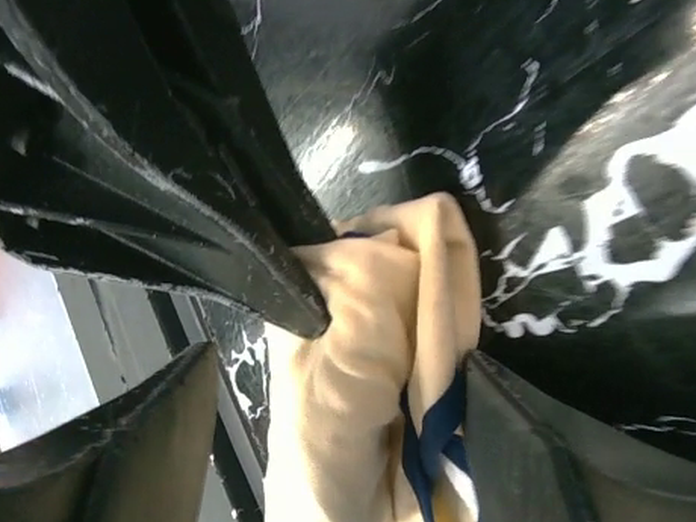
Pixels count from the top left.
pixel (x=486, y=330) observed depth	14.6 centimeters
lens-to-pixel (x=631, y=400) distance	12.1 centimeters
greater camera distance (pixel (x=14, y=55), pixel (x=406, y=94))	Pixel (x=406, y=94)
